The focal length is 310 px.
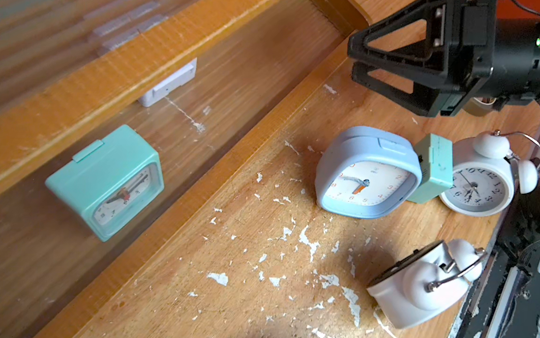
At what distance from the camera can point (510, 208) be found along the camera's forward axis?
434 millimetres

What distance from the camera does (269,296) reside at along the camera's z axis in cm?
28.6

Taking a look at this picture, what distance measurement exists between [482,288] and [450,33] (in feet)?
0.993

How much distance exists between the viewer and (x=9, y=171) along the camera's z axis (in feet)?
0.406

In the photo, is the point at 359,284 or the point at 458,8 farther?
the point at 359,284

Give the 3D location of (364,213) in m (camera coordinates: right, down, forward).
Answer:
(0.105, 0.046, 0.333)

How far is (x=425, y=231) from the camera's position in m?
0.369

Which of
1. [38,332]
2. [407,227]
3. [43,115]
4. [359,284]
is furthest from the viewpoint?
[407,227]

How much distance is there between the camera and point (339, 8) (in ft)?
1.405

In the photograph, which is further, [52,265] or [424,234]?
[424,234]

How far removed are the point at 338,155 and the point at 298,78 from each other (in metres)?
0.142

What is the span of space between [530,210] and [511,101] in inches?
10.63

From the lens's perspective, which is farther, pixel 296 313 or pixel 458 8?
pixel 296 313

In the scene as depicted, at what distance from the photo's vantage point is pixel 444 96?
26.3 centimetres

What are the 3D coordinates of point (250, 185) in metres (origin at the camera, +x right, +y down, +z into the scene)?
(-0.018, 0.016, 0.321)

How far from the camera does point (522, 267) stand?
1.306ft

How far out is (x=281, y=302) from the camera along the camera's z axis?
0.288 m

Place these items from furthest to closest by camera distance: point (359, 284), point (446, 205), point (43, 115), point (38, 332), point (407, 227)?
point (446, 205), point (407, 227), point (359, 284), point (38, 332), point (43, 115)

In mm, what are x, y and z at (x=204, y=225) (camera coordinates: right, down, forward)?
(-58, 49, 294)

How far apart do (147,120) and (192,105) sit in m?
0.046

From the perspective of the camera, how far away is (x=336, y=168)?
0.927ft

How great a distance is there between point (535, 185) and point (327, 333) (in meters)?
0.270

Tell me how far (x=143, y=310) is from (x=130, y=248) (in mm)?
49
